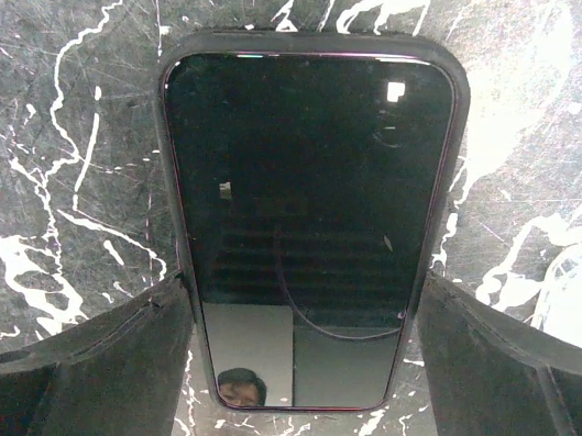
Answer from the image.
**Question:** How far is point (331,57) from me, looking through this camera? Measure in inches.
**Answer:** about 3.7 inches

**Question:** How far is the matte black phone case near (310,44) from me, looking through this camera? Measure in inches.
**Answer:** about 3.8 inches

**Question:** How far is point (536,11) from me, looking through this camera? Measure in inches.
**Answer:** about 3.8 inches

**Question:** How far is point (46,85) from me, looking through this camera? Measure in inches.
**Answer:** about 4.5 inches

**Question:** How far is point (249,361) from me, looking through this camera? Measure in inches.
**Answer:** about 6.2 inches

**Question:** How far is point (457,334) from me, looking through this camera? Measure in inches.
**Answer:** about 4.1 inches

